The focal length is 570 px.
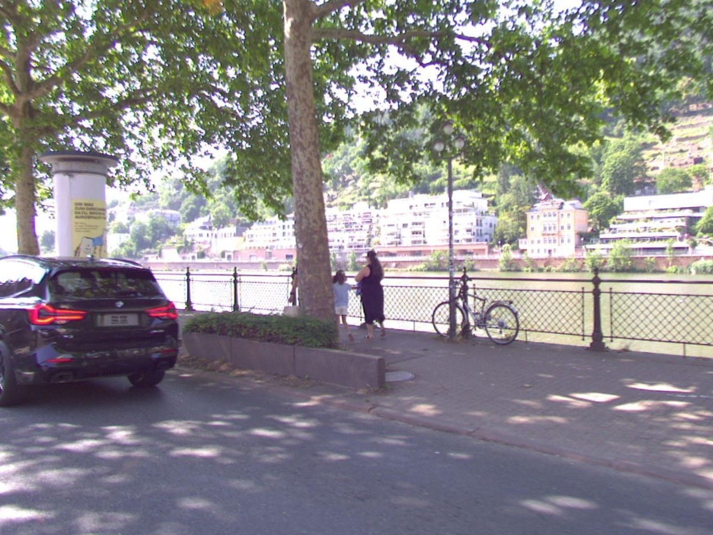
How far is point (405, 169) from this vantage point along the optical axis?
14.1m

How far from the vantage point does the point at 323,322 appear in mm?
8080

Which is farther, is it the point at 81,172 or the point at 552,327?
the point at 81,172

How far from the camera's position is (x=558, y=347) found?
9.23 metres

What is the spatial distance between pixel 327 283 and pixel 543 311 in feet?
12.3

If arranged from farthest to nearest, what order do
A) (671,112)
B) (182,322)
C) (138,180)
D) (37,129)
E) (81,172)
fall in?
(138,180) > (37,129) > (81,172) > (671,112) > (182,322)

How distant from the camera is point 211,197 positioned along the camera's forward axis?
21.8 metres

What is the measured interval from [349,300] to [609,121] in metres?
6.10

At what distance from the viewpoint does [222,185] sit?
18925 millimetres

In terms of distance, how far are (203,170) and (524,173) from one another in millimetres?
12065

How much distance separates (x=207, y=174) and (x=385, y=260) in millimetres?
12617

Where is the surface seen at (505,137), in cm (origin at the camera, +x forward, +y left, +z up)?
(1311, -344, 292)

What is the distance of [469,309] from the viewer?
34.3 feet

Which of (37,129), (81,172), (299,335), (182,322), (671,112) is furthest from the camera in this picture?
(37,129)

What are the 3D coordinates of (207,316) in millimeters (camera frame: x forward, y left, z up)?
(6519, 1674, -538)

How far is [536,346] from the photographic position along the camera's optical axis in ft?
31.0

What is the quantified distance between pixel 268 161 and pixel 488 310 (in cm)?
1173

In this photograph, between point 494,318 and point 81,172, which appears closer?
point 494,318

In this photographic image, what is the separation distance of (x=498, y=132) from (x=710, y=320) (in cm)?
702

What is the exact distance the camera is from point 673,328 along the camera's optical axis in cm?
838

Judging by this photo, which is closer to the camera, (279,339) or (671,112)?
(279,339)

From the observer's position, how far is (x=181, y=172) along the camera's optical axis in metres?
22.1

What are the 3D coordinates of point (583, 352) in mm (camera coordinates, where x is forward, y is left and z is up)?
(8851, -3530, -1286)
